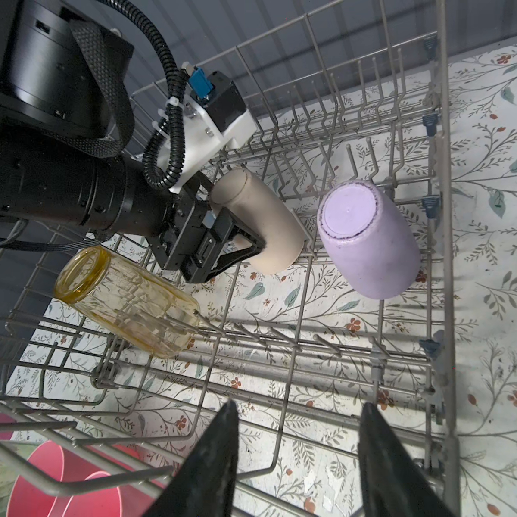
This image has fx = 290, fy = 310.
**To close the sideways distance to the lavender cup located at (x=369, y=241), should the arm shift right or left as seen by the wrist camera?**
right

**Under the convention that brightness falls off with distance from the lens in a depth image, which object shows up more dimly, the lavender cup located at (x=369, y=241) or the yellow cup located at (x=128, y=300)?**
the yellow cup

**If the items were listed from top to bottom as they appear in the image, would the yellow cup located at (x=128, y=300) come after the beige cup located at (x=257, y=214)?**
yes

**With depth measured from the camera, does `depth(the yellow cup located at (x=128, y=300)) > depth(the lavender cup located at (x=369, y=241))` hold?**
yes

**If the yellow cup located at (x=128, y=300) were pushed to the left in the image, would it end up nearer the photo's centre?**
no

**Would an arrow drawn from the gripper pointing away from the lavender cup located at (x=369, y=241) aim to the right or left?**
left

